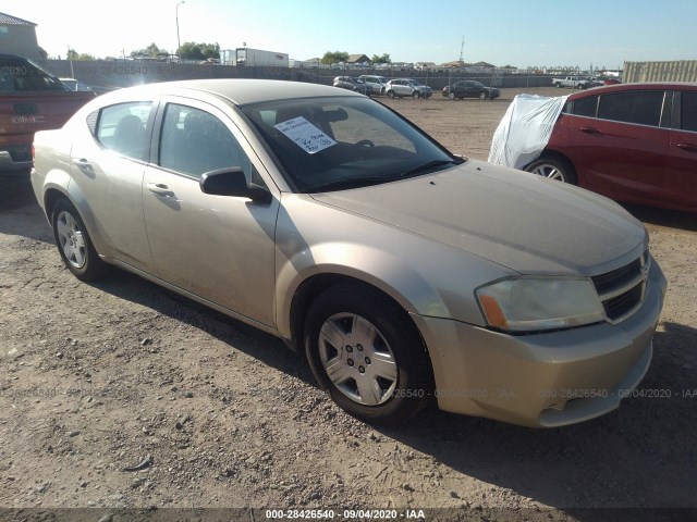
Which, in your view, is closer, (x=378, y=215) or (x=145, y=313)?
(x=378, y=215)

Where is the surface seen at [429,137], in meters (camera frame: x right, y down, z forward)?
(0.61, -0.92, 4.18)

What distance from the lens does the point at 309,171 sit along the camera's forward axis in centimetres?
310

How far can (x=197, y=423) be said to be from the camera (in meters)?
2.88

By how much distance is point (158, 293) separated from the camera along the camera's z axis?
4.49 meters

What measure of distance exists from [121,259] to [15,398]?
1.26 meters

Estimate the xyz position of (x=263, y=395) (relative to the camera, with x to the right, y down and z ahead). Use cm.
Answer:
(-48, 75, 312)

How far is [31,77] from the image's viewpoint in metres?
9.01

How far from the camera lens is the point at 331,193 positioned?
295 centimetres

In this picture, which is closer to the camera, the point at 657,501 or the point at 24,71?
the point at 657,501

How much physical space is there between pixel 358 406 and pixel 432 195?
118cm

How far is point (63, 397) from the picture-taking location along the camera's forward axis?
3.11 metres

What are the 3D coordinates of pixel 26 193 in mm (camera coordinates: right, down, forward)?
(-4624, -978, 8031)

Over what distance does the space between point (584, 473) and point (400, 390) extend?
90 cm

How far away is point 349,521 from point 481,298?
1061mm

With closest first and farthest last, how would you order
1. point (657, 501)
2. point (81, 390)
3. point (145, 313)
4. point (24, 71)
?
point (657, 501) < point (81, 390) < point (145, 313) < point (24, 71)

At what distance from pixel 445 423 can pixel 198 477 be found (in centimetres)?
125

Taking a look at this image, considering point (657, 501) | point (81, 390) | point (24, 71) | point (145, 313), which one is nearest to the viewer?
point (657, 501)

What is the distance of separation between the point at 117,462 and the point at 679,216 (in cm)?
647

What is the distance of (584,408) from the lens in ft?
8.05

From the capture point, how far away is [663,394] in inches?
121

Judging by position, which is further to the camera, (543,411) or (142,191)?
(142,191)

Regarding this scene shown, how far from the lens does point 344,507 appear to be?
2350 mm
